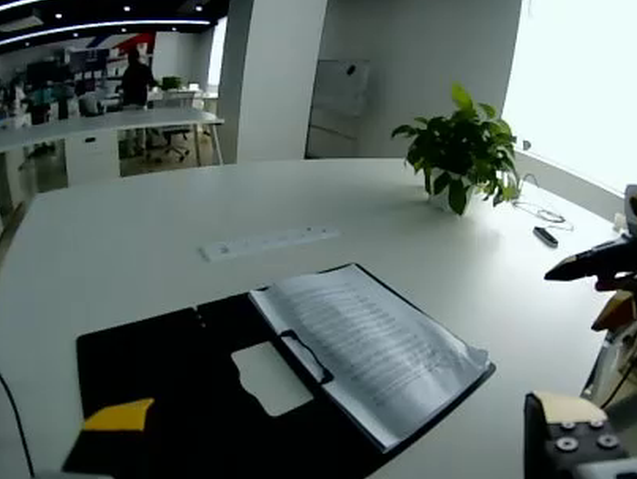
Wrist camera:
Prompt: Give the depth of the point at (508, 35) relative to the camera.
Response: ~193.9 centimeters.

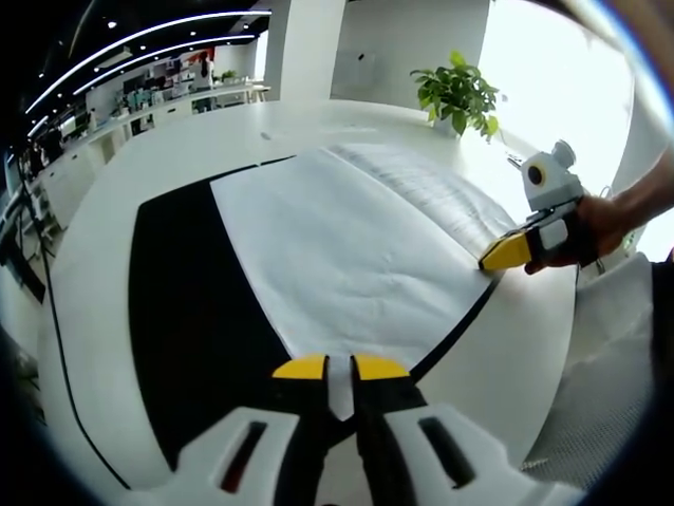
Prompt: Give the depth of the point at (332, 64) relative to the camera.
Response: ~211.4 centimeters.

